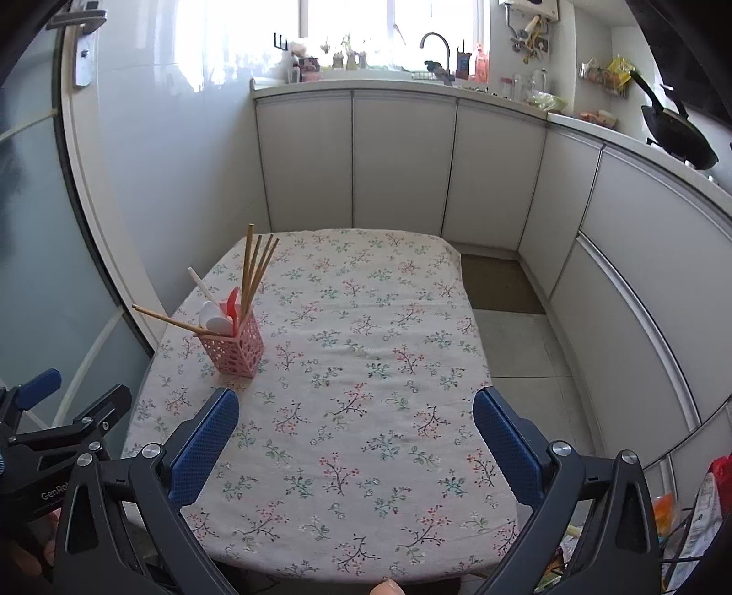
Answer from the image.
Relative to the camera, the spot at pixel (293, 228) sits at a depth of 127 cm.
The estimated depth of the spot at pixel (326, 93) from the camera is 84 cm.
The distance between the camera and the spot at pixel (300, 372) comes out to 44 cm.
